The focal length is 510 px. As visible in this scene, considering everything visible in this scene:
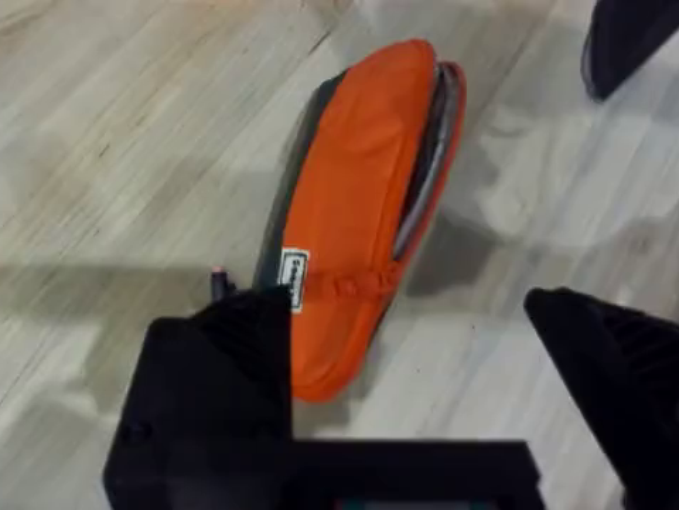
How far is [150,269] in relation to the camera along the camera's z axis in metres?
0.308

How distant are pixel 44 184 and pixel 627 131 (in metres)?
0.496

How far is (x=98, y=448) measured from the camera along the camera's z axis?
0.930 feet

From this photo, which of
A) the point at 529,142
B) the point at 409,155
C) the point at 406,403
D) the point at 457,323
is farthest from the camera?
the point at 529,142

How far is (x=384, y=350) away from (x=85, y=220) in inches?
8.49

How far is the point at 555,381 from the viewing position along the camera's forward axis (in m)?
0.431

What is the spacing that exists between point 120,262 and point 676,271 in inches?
19.30

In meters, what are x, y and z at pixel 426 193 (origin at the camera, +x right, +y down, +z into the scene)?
(0.046, -0.033, 0.282)

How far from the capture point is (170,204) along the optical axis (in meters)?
0.318

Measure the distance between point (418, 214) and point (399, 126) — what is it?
48mm

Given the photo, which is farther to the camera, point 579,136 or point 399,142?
point 579,136

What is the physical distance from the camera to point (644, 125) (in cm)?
51.7

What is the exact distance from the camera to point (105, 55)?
0.312 meters

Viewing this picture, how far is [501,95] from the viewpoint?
446 mm

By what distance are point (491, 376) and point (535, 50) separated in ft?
0.933

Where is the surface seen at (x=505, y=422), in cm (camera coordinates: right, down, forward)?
(12.6, 12.8, 40.5)

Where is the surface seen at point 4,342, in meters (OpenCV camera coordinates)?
(-0.185, 0.048, 0.270)

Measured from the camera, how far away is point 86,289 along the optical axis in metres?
0.291

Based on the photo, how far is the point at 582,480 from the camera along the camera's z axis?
430mm

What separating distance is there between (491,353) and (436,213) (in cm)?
11.6

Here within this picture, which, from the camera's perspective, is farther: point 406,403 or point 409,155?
point 406,403

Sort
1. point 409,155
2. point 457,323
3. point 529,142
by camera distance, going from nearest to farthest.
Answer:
point 409,155 < point 457,323 < point 529,142

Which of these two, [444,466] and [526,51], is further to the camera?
[526,51]
